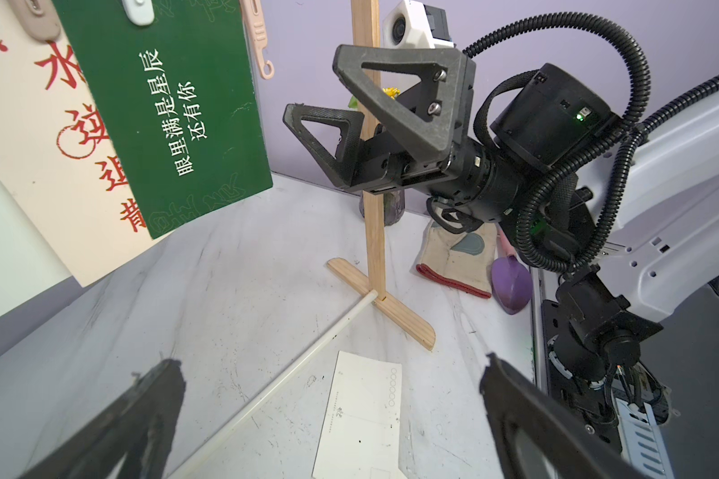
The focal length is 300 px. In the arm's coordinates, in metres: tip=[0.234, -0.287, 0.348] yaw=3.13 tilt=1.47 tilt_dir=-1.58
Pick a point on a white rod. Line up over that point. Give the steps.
White rod: at (285, 378)
Where the gripper would land: below the image
Gap right in the image ≈ -0.074 m
Gap up in the image ≈ 0.176 m
Image right, in the arm's axes = (cos(yaw), sin(yaw)) = (cos(3.13), sin(3.13)) = (-1.000, 0.012)
Image up, in the arm's axes = (-sin(yaw), cos(yaw)) = (-0.012, -1.000)
Move = gap right * image right + gap up * image up = -0.074 * (-1.000, 0.012) + 0.176 * (-0.012, -1.000) = (0.072, -0.177) m
Goal = tip + move = (0.234, -0.287) + (0.072, -0.177) = (0.306, -0.464) m
Length of the move = sqrt(0.072^2 + (-0.177)^2) = 0.191 m
Already lined up (within 0.02 m)? 0.191 >= 0.02, so no
